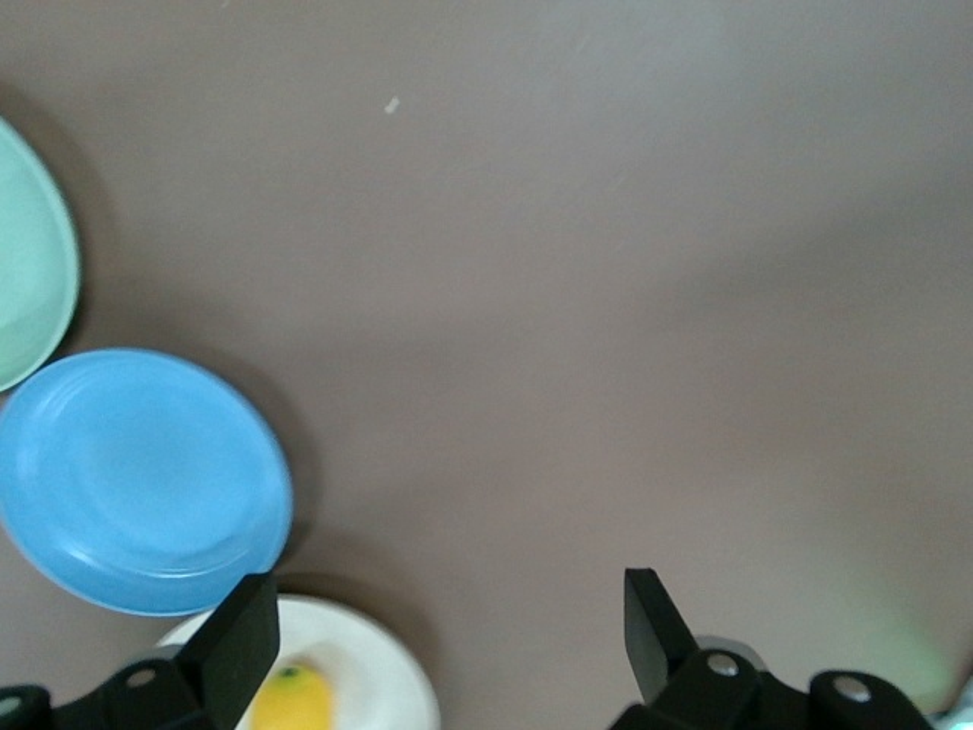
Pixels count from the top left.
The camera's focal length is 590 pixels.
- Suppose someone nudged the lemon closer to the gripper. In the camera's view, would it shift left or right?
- right
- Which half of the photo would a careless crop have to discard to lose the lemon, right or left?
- left
